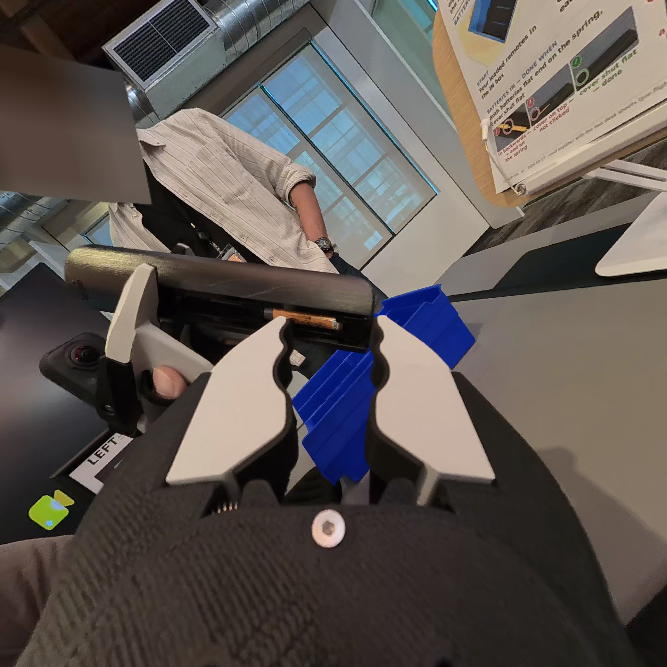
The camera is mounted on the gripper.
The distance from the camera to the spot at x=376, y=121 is three hundred four centimetres.
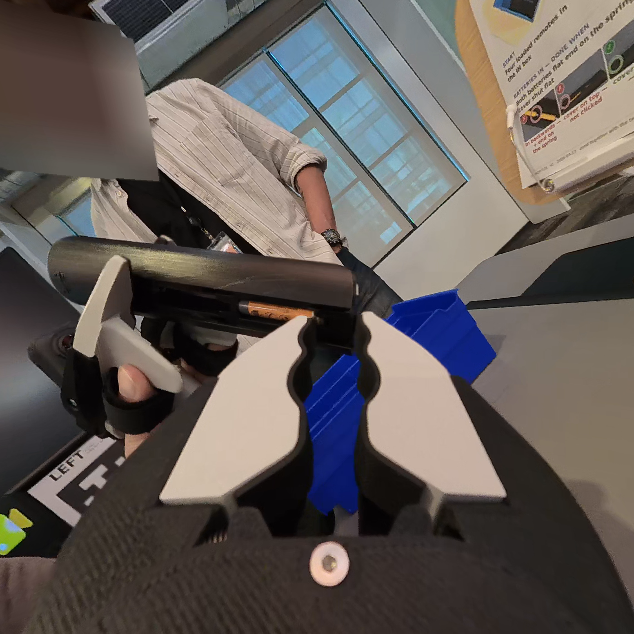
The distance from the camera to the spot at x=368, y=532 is thirty-two centimetres.
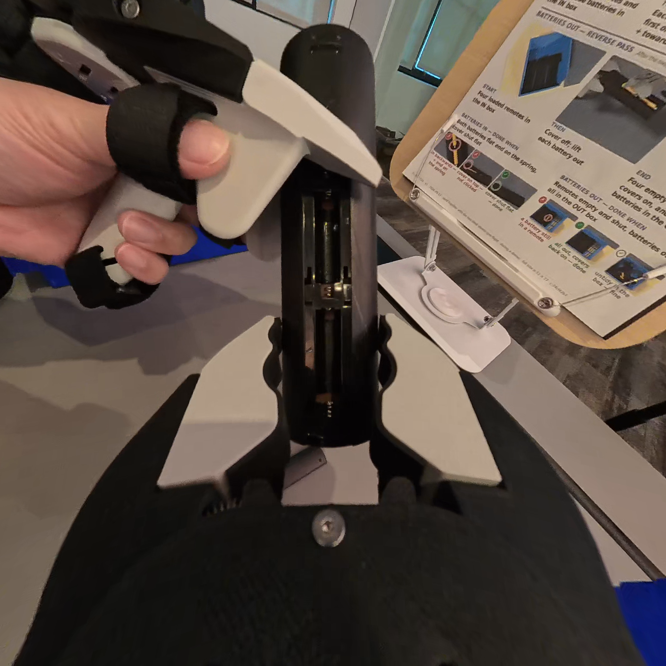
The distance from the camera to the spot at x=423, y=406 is eight centimetres.
